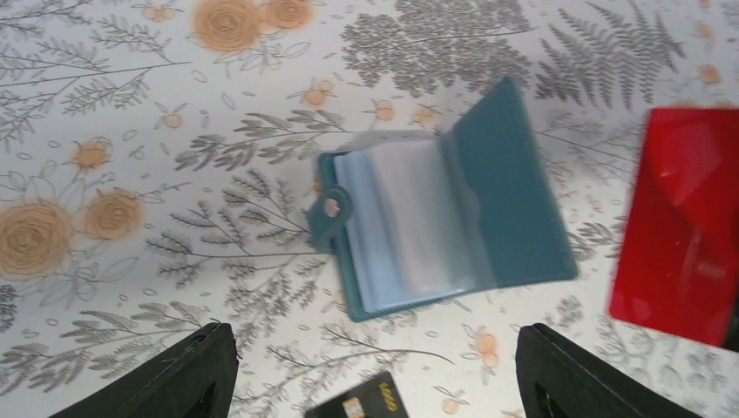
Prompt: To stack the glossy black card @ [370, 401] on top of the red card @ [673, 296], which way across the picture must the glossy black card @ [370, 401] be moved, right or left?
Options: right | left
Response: right

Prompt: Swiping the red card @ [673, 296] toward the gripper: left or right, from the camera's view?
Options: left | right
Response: left

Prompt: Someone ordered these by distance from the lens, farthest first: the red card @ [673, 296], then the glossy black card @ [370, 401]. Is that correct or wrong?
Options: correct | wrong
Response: wrong

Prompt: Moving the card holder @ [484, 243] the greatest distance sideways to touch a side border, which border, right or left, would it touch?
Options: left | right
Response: left

